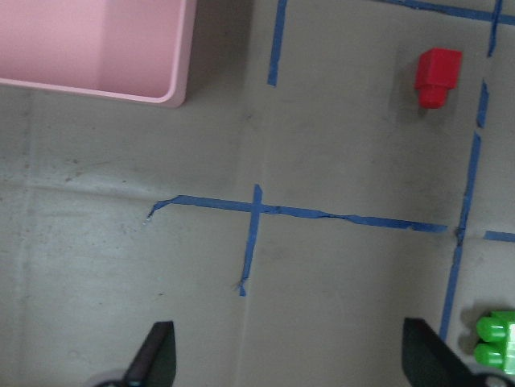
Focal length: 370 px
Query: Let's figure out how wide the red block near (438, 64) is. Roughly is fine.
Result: 4 centimeters.
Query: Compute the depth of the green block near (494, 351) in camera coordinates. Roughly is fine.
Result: 42 centimeters.
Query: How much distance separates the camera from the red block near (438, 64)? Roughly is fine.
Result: 38 centimeters.
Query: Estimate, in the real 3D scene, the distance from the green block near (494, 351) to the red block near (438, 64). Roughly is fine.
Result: 32 centimeters.
